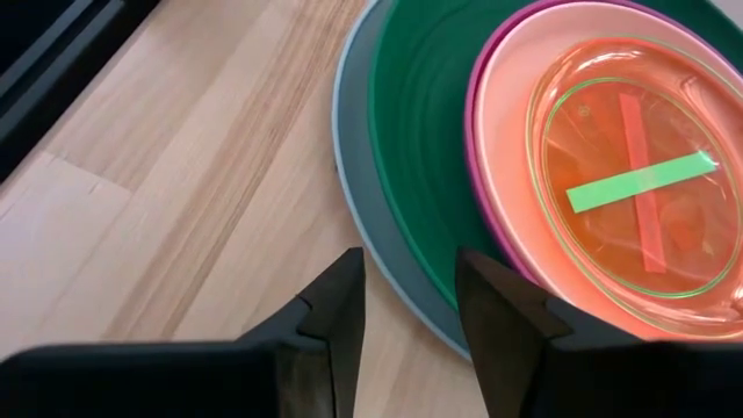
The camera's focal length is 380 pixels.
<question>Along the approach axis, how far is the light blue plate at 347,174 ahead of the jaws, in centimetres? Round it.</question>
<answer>6 centimetres</answer>
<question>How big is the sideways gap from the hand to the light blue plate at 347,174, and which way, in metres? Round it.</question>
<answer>left by 0.02 metres</answer>
